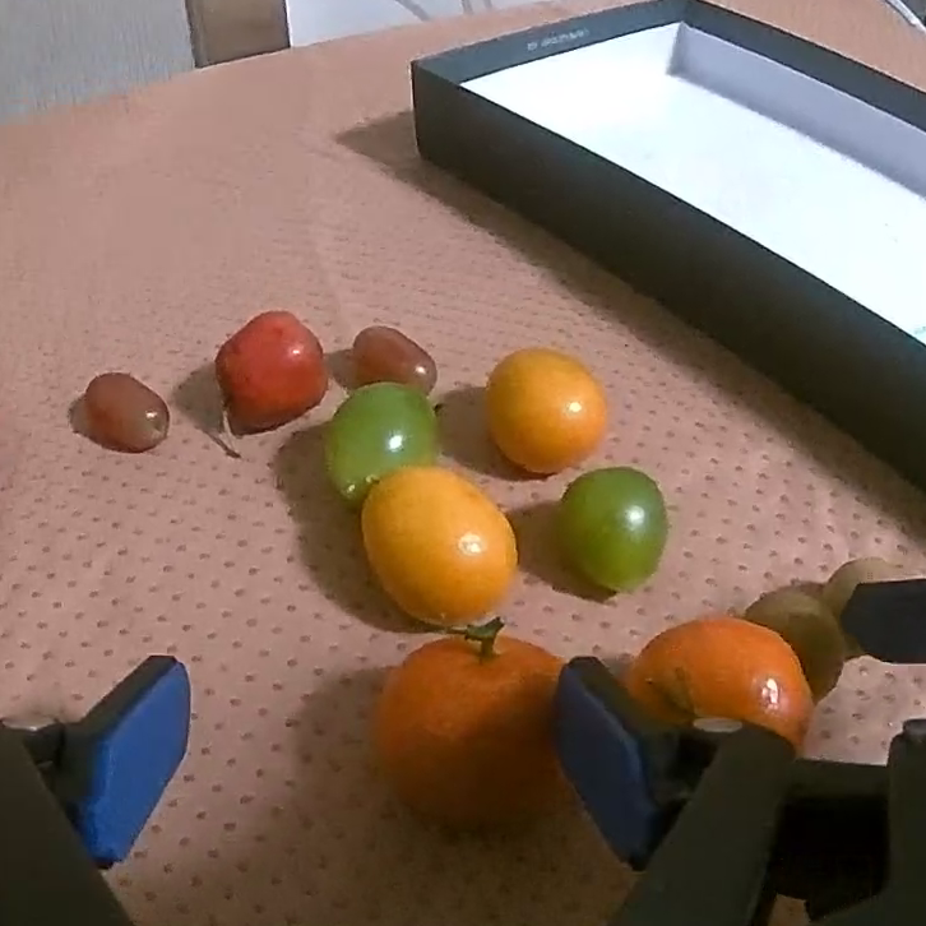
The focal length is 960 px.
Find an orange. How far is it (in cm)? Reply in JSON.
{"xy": [549, 412], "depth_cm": 23.7}
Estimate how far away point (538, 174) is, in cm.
32.2
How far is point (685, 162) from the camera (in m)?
0.369
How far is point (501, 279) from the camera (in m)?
0.317
